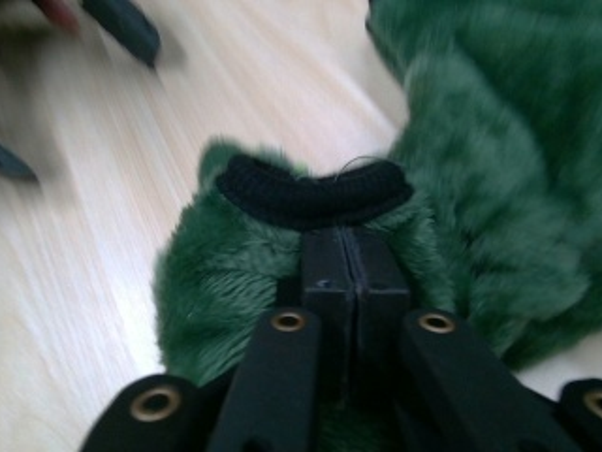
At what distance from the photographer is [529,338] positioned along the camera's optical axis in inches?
3.65

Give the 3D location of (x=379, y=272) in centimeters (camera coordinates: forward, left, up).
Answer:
(8.0, -1.5, -0.9)

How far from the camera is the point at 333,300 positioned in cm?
7.7

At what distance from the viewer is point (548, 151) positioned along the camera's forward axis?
4.27 inches

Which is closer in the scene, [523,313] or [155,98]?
[523,313]

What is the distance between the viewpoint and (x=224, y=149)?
0.531 feet

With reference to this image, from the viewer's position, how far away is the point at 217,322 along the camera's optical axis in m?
0.09

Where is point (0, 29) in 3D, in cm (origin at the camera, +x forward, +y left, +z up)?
(23.5, 17.5, 11.5)

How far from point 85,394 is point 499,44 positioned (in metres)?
0.17

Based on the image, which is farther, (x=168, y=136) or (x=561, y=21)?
(x=168, y=136)

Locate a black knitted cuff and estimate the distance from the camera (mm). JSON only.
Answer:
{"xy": [313, 193], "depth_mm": 97}

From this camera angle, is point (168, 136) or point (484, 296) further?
point (168, 136)

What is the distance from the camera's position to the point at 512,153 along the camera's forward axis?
10.7 centimetres

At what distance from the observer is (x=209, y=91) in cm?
18.8

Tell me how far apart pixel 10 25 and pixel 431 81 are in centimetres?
24.9

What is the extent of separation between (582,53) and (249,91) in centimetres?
12.5

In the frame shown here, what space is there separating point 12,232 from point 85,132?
2.11 inches

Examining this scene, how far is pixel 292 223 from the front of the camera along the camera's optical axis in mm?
100
